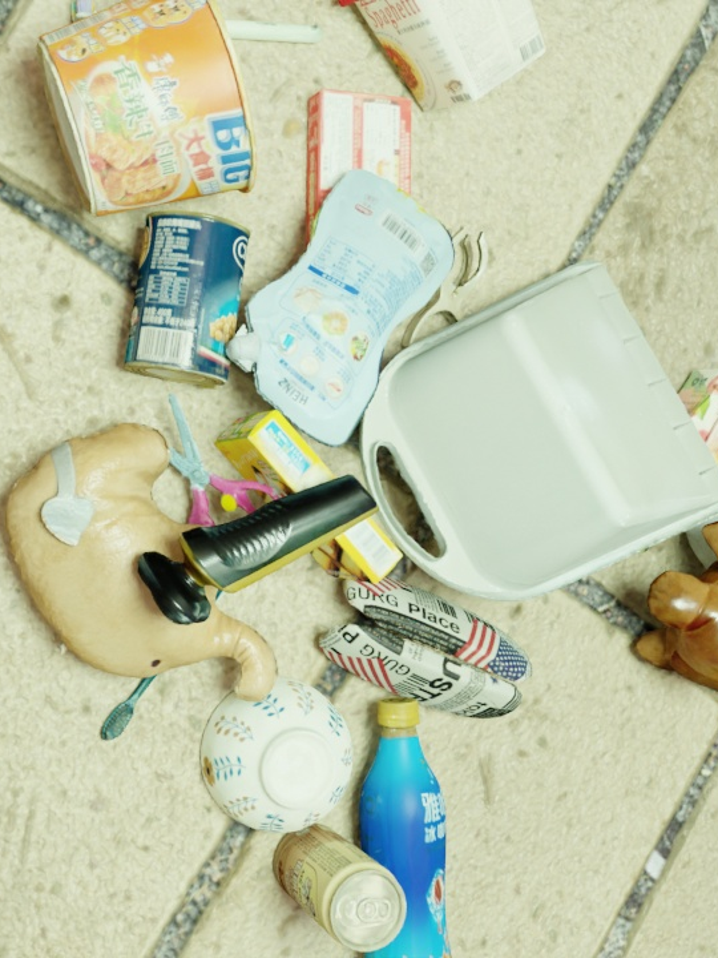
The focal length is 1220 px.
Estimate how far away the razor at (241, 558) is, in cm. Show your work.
Edge pixels: (154, 603), (354, 476)
Physical size across the line of sight ≈ 15.5 cm
Apparent size = √((354 - 154)² + (603 - 476)²) = 237 px
Depth = focal length · physical size / apparent size = 1220 · 15.5 / 237 = 79.8 cm
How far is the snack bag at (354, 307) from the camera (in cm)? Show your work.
Edge pixels: (403, 193), (273, 408)
Physical size across the line of sight ≈ 17.7 cm
Apparent size = √((403 - 273)² + (408 - 193)²) = 251 px
Depth = focal length · physical size / apparent size = 1220 · 17.7 / 251 = 86.0 cm
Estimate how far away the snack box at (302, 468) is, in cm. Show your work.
Edge pixels: (240, 419), (383, 579)
Physical size across the line of sight ≈ 15.4 cm
Apparent size = √((383 - 240)² + (579 - 419)²) = 215 px
Depth = focal length · physical size / apparent size = 1220 · 15.4 / 215 = 87.4 cm
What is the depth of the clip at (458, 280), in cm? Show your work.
Edge pixels: (464, 232), (406, 348)
Physical size across the line of sight ≈ 9.9 cm
Apparent size = √((464 - 406)² + (348 - 232)²) = 130 px
Depth = focal length · physical size / apparent size = 1220 · 9.9 / 130 = 92.9 cm
